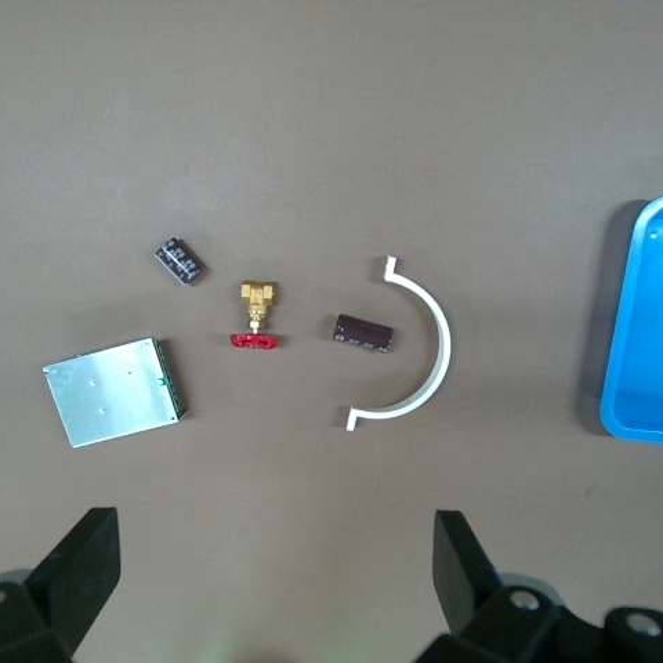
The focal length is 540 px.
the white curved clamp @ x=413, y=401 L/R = right
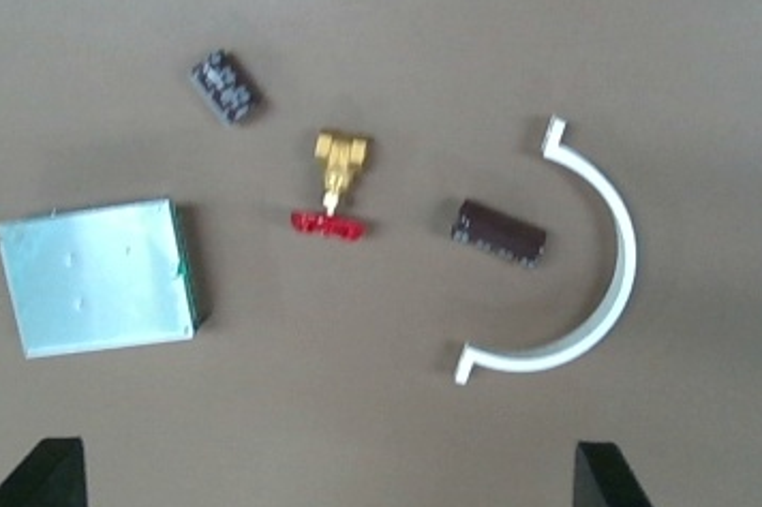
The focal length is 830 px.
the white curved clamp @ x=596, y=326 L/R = right
